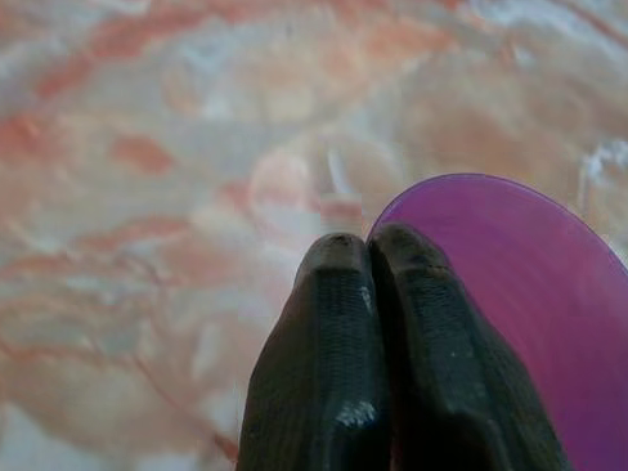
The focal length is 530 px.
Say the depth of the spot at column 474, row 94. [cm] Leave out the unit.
32.0
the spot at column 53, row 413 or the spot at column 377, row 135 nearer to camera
spot at column 53, row 413
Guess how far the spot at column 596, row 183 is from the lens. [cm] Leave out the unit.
30.8
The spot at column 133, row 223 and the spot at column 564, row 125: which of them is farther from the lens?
spot at column 564, row 125
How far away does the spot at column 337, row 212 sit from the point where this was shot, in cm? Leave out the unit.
23.6
